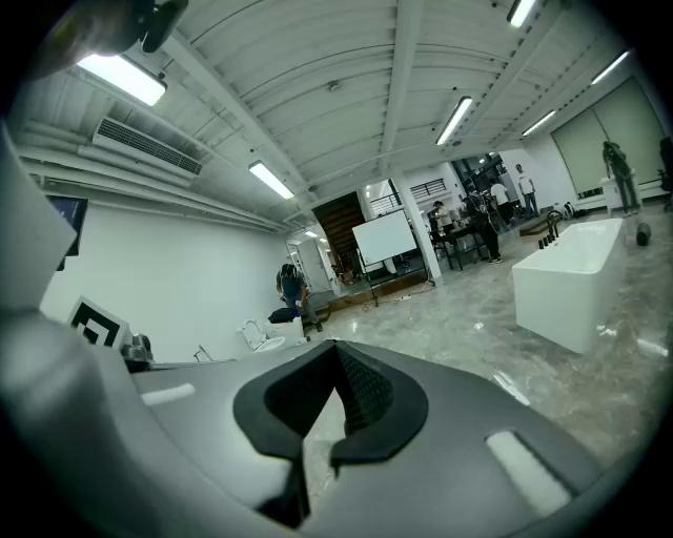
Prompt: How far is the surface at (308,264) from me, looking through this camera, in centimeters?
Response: Maybe 475.9 centimeters.

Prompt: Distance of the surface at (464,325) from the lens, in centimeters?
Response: 133.8 centimeters, roughly.

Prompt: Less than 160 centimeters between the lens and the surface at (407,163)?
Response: no

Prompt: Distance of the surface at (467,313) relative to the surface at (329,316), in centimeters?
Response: Close to 260.0 centimeters.

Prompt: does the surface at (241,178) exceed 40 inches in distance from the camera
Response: yes

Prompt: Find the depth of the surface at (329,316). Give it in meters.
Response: I'd estimate 3.378 meters.

